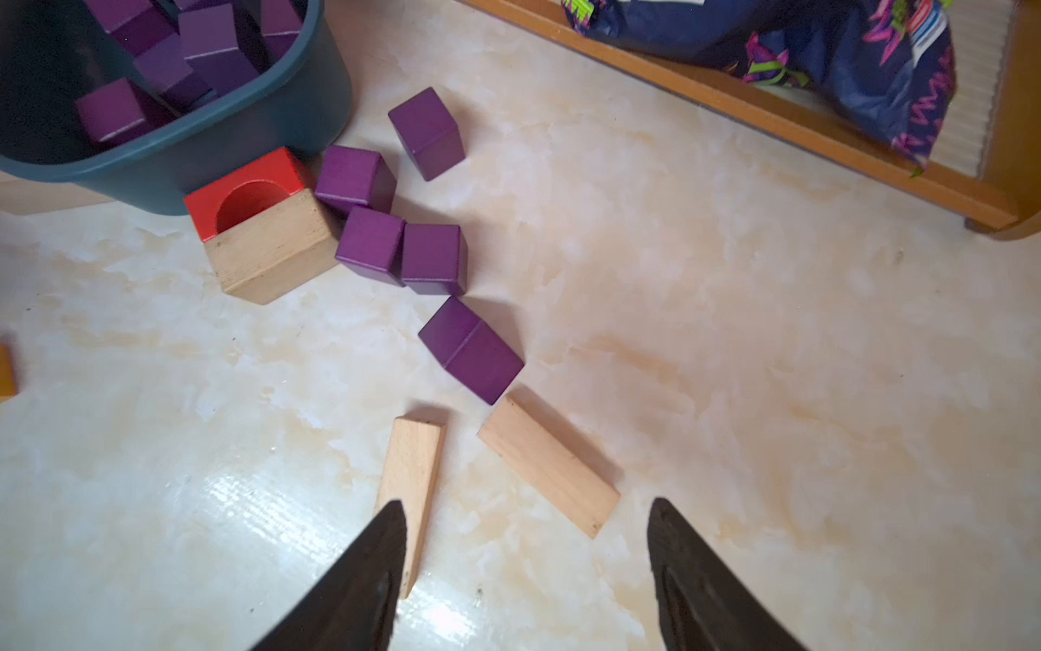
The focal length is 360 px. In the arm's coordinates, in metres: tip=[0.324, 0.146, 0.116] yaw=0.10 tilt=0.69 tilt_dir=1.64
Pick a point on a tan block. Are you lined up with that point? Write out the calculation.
Tan block: at (549, 465)
Spot straight below the gripper: (519, 464)
Gap right in the image ≈ 0.015 m
Gap up in the image ≈ 0.000 m
Image right, in the arm's axes = (cos(yaw), sin(yaw)) = (cos(0.10), sin(0.10)) = (0.995, 0.100)
Image up, in the arm's axes = (-sin(yaw), cos(yaw)) = (-0.100, 0.995)
Move = gap right × image right + gap up × image up = 0.015 × (0.995, 0.100) + 0.000 × (-0.100, 0.995) = (0.015, 0.002) m
Goal = tip + move = (0.324, 0.146) + (0.015, 0.002) = (0.339, 0.148) m
Length of the move = √(0.015² + 0.002²) = 0.015 m
Lined up (within 0.02 m)? 0.015 < 0.02, so yes
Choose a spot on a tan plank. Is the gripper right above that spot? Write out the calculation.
Tan plank: at (408, 479)
Spot straight below the gripper: (519, 464)
Gap right in the image ≈ -0.056 m
Gap up in the image ≈ -0.006 m
Image right, in the arm's axes = (cos(yaw), sin(yaw)) = (cos(0.10), sin(0.10)) = (0.995, 0.100)
Image up, in the arm's axes = (-sin(yaw), cos(yaw)) = (-0.100, 0.995)
Move = gap right × image right + gap up × image up = -0.056 × (0.995, 0.100) + (-0.006) × (-0.100, 0.995) = (-0.055, -0.012) m
Goal = tip + move = (0.324, 0.146) + (-0.055, -0.012) = (0.269, 0.134) m
Length of the move = √((-0.055)² + (-0.012)²) = 0.056 m
Lined up (within 0.02 m)? 0.056 ≥ 0.02, so no
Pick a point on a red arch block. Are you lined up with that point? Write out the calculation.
Red arch block: at (248, 191)
Spot straight below the gripper: (519, 464)
Gap right in the image ≈ -0.150 m
Gap up in the image ≈ 0.132 m
Image right, in the arm's axes = (cos(yaw), sin(yaw)) = (cos(0.10), sin(0.10)) = (0.995, 0.100)
Image up, in the arm's axes = (-sin(yaw), cos(yaw)) = (-0.100, 0.995)
Move = gap right × image right + gap up × image up = -0.150 × (0.995, 0.100) + 0.132 × (-0.100, 0.995) = (-0.162, 0.116) m
Goal = tip + move = (0.324, 0.146) + (-0.162, 0.116) = (0.162, 0.262) m
Length of the move = √((-0.162)² + 0.116²) = 0.199 m
Lined up (within 0.02 m)? 0.199 ≥ 0.02, so no
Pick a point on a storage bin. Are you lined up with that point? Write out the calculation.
Storage bin: at (270, 118)
Spot straight below the gripper: (519, 464)
Gap right in the image ≈ -0.126 m
Gap up in the image ≈ 0.155 m
Image right, in the arm's axes = (cos(yaw), sin(yaw)) = (cos(0.10), sin(0.10)) = (0.995, 0.100)
Image up, in the arm's axes = (-sin(yaw), cos(yaw)) = (-0.100, 0.995)
Move = gap right × image right + gap up × image up = -0.126 × (0.995, 0.100) + 0.155 × (-0.100, 0.995) = (-0.141, 0.142) m
Goal = tip + move = (0.324, 0.146) + (-0.141, 0.142) = (0.183, 0.288) m
Length of the move = √((-0.141)² + 0.142²) = 0.200 m
Lined up (within 0.02 m)? 0.200 ≥ 0.02, so no
